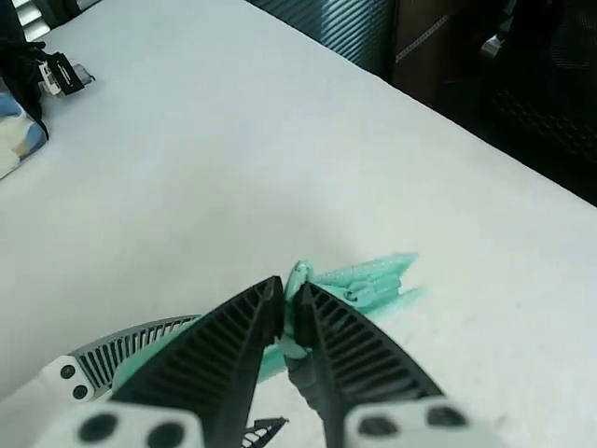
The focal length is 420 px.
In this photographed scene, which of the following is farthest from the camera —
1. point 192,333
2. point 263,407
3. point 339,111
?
point 339,111

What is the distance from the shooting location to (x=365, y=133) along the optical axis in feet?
1.490

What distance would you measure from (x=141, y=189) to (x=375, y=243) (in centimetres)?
23.7

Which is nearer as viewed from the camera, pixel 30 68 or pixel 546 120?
pixel 30 68

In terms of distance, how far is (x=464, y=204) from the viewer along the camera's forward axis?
0.413 meters

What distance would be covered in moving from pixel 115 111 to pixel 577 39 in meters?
0.534

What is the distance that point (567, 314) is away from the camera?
364mm

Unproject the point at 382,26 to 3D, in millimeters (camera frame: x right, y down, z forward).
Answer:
(220, -470, 1044)

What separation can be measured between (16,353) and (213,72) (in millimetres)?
346

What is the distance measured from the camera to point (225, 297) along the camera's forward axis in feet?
1.234

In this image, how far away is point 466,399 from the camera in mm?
334

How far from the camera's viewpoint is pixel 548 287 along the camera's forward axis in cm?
37.4

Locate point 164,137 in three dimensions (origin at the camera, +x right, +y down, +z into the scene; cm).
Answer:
(-13.8, -8.6, 45.5)

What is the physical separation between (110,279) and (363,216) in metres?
0.241

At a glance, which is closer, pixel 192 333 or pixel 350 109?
pixel 192 333

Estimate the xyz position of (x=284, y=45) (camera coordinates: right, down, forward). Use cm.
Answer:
(-1.0, -21.0, 51.7)

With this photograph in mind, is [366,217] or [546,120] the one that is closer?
[366,217]

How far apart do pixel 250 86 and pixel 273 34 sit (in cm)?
8.9

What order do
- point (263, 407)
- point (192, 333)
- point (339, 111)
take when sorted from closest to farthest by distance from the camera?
point (192, 333) < point (263, 407) < point (339, 111)

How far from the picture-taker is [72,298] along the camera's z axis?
37.6 centimetres

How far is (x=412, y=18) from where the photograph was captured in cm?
100.8

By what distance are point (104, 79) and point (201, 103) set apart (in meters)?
0.120

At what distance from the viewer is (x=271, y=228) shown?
0.405 meters
